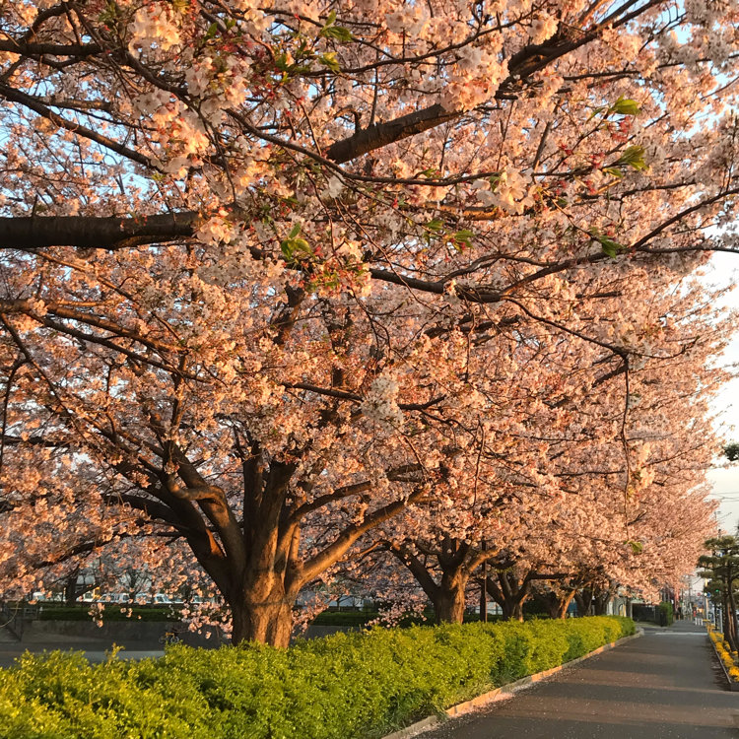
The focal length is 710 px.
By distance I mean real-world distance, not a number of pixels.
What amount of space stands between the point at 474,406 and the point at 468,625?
414 inches

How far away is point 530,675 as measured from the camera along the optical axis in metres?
18.5

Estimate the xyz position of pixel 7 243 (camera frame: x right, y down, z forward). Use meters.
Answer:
(-2.22, -0.77, 4.35)

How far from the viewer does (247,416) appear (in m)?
10.0

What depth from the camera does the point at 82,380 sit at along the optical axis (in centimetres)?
954

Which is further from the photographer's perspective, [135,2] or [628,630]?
[628,630]

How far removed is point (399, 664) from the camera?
10812 millimetres

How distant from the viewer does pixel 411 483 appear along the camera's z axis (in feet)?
40.5

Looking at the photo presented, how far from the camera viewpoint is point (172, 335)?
258 inches

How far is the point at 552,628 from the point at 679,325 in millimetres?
12803

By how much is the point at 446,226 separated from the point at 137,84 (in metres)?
2.43

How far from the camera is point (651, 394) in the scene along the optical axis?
11562 millimetres

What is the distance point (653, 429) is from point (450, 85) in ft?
32.2

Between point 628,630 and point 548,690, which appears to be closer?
point 548,690

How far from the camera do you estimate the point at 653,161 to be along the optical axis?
4.11m

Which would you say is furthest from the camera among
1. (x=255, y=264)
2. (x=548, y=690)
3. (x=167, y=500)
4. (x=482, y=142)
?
(x=548, y=690)

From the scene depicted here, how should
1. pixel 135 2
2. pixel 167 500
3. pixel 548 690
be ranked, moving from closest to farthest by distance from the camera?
pixel 135 2, pixel 167 500, pixel 548 690

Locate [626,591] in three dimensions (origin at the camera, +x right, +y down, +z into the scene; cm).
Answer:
(1585, 1372, 4391)

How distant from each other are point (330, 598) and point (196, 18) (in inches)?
746

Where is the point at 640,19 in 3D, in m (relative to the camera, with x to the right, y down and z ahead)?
(2.17, -2.80, 5.68)

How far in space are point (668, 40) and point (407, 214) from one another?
1.87m

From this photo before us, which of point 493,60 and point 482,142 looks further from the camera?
point 482,142

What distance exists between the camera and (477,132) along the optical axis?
8711 mm
